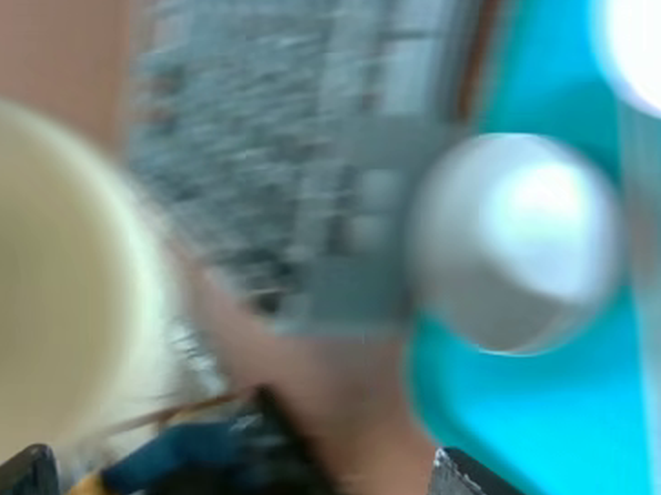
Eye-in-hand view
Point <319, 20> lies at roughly 52.6 centimetres from the camera.
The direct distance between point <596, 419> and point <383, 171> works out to 19.1 centimetres.
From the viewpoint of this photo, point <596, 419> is 33.8 centimetres away.
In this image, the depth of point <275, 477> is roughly 50.8 centimetres.
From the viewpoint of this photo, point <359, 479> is 49.6 centimetres away.
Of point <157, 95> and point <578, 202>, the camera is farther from point <157, 95>.
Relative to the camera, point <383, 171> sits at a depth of 40.5 centimetres.
